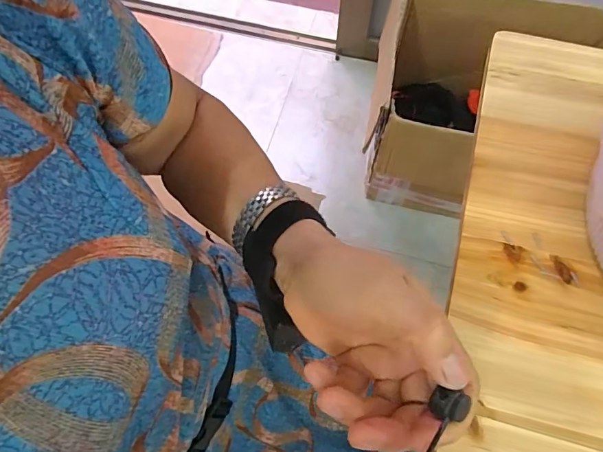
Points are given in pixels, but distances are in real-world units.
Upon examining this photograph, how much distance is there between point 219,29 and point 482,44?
85.7cm

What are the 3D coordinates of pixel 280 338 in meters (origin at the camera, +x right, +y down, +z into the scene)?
(-0.015, 0.080, 0.310)

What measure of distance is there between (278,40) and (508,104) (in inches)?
47.28

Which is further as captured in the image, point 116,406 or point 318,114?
point 318,114

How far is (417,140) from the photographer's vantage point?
0.95m

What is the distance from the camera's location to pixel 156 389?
28.6 cm

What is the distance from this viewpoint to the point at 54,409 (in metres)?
0.21

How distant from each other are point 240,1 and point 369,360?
1.54 meters

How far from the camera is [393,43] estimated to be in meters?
1.22

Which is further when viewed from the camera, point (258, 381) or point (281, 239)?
point (258, 381)

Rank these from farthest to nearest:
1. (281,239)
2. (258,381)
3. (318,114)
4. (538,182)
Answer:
(318,114) > (258,381) > (538,182) > (281,239)

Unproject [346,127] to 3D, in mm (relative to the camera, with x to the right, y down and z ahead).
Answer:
(142, -311, 1372)

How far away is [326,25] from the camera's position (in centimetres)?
149.1

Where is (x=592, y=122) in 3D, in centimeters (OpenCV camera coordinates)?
(27.6, -9.8, 41.2)

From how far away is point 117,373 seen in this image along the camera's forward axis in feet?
0.79

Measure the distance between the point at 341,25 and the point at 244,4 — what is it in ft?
1.13

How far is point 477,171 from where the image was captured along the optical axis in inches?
15.65

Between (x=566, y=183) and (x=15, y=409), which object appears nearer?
(x=15, y=409)

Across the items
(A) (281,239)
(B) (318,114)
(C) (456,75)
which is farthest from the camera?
(B) (318,114)

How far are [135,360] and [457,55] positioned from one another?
3.908 feet

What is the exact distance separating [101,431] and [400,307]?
0.18m

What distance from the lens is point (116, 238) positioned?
0.746 ft

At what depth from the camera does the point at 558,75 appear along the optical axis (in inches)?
17.37
